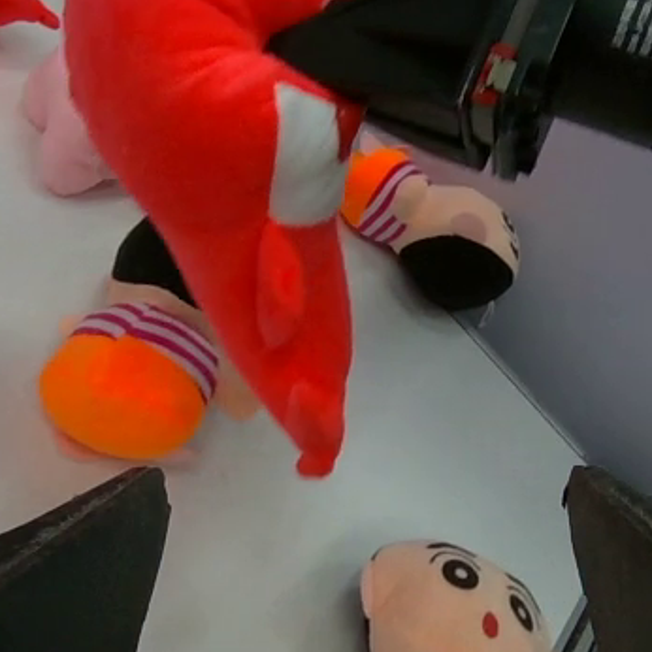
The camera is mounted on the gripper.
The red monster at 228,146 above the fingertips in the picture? yep
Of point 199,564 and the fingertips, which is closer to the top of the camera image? the fingertips
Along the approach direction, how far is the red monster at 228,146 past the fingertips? ~0.11 meters
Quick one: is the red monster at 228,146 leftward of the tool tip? yep
